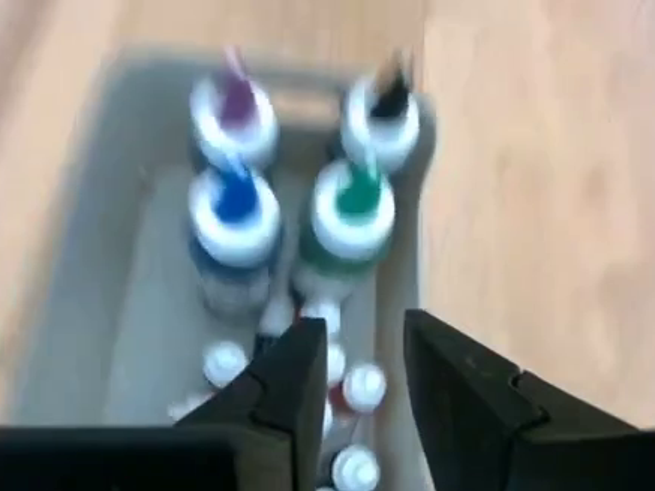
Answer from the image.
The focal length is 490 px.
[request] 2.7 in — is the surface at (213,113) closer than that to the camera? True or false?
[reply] false
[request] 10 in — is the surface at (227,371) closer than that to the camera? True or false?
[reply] true
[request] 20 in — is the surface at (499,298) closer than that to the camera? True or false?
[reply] true
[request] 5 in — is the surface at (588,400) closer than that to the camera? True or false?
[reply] false
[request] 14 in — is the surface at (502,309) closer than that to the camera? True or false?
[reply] true
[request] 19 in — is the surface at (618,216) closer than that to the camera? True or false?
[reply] true
